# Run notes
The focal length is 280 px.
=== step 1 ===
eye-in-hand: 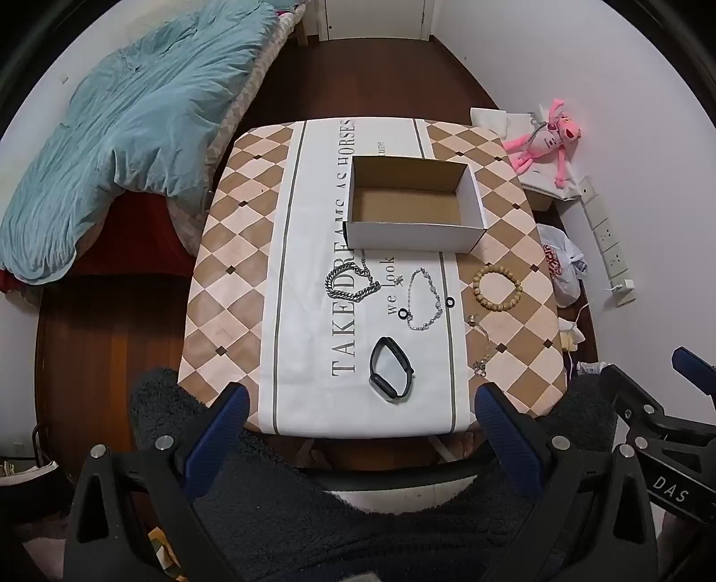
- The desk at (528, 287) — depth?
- Approximately 360 millimetres.
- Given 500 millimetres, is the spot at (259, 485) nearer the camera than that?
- Yes.
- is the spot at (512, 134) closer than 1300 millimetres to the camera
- Yes.
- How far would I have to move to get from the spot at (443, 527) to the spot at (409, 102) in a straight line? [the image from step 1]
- Approximately 1604 millimetres.
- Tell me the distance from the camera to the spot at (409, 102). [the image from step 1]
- Approximately 1137 millimetres.
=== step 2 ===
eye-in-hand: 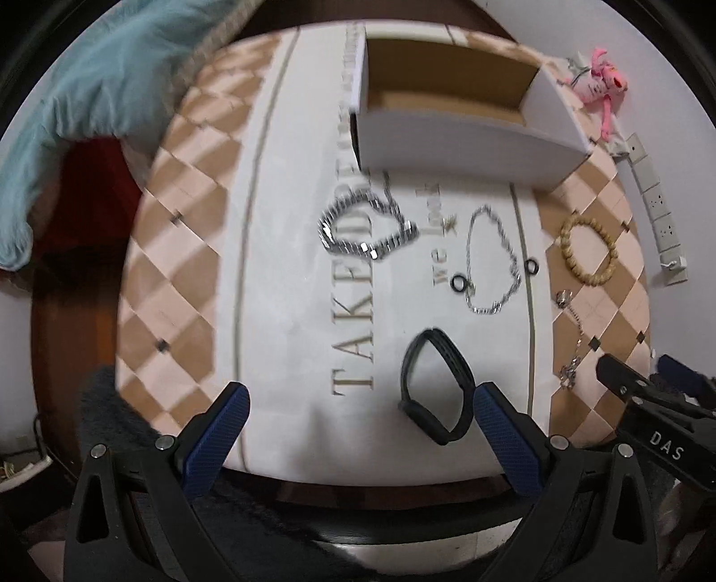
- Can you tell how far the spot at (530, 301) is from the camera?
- Approximately 184 millimetres.
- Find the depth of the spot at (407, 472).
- Approximately 173 millimetres.
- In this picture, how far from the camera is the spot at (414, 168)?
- Approximately 195 millimetres.
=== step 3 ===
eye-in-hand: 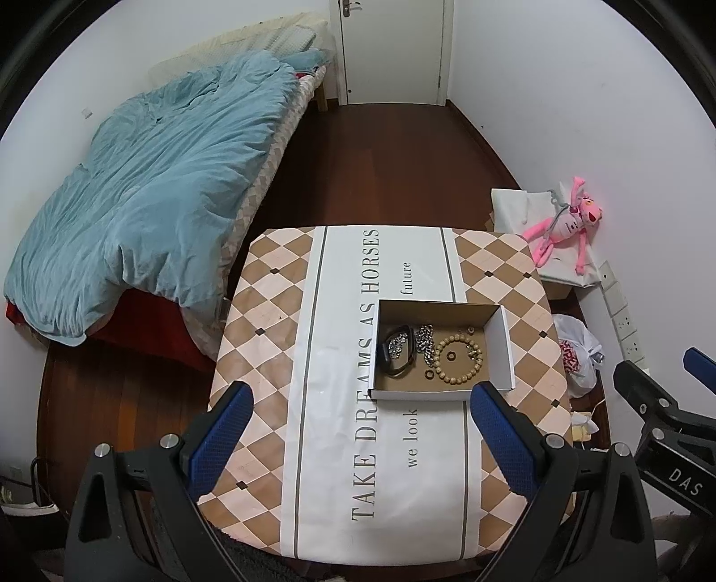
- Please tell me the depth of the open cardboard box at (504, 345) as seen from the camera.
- Approximately 323 millimetres.
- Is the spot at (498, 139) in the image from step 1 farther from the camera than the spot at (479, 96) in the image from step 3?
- No.
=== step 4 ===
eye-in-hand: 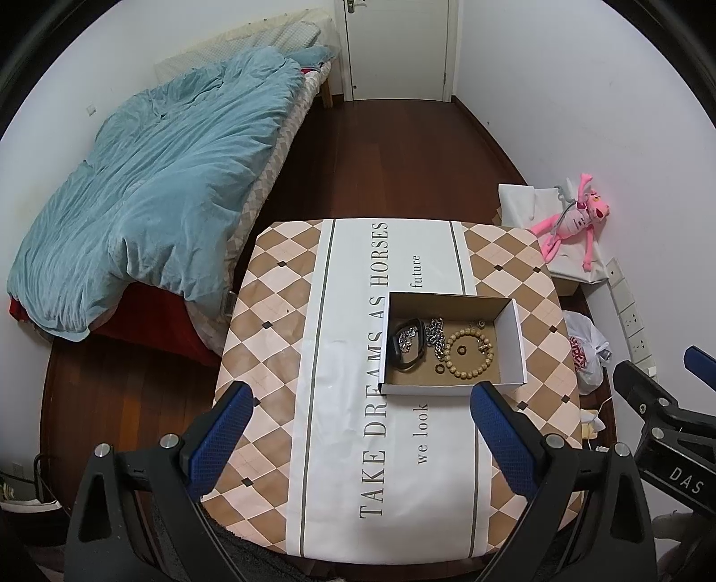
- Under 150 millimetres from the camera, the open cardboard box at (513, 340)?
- No.
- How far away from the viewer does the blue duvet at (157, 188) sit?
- Approximately 377 millimetres.
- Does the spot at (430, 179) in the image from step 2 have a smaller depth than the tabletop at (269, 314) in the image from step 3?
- Yes.
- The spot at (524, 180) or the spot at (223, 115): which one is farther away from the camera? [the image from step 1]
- The spot at (524, 180).
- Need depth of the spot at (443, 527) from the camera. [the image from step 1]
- Approximately 229 millimetres.
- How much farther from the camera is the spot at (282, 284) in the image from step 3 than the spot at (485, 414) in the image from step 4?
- 364 millimetres.
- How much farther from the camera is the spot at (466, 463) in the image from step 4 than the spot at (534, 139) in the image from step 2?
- 164 millimetres.
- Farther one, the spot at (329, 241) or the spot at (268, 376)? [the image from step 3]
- The spot at (329, 241).
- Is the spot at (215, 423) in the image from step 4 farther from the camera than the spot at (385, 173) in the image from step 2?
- No.
